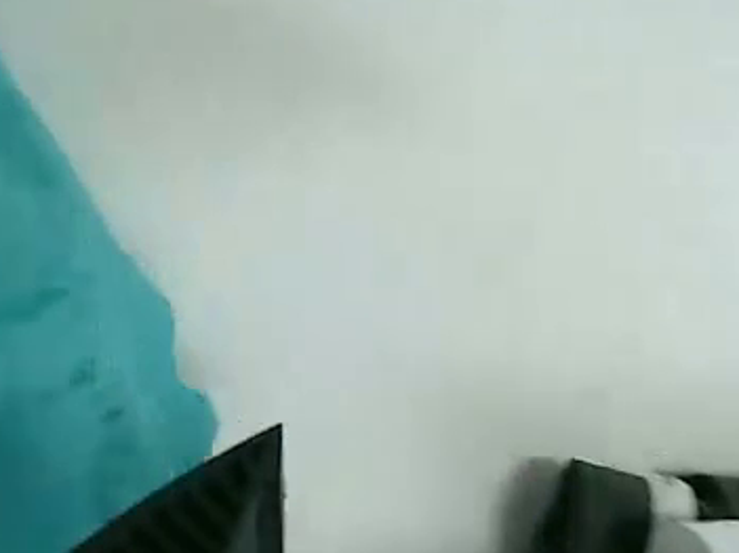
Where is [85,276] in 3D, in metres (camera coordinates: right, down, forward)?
(-0.060, 0.000, 0.201)

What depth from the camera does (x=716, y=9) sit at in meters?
0.230

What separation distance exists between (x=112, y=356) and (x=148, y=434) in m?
0.018

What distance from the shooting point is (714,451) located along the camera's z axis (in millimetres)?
228

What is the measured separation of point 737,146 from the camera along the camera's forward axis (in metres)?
0.231

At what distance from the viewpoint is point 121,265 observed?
7.99 inches

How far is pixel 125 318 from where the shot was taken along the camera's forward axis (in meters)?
0.203

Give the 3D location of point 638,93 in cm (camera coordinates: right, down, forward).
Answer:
(6.3, -4.3, 22.6)

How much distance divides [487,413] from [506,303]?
0.084ft

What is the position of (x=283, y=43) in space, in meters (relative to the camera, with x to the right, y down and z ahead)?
(-0.019, -0.051, 0.211)

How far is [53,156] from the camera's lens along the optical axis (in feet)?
0.659

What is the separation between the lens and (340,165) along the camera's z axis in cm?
21.3

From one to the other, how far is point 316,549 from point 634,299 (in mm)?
94

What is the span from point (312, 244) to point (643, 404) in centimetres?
8.7

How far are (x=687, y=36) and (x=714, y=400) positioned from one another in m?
0.087

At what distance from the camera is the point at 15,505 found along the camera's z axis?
198 millimetres

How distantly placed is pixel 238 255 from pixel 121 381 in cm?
3.7

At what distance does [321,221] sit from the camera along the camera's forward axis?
212mm
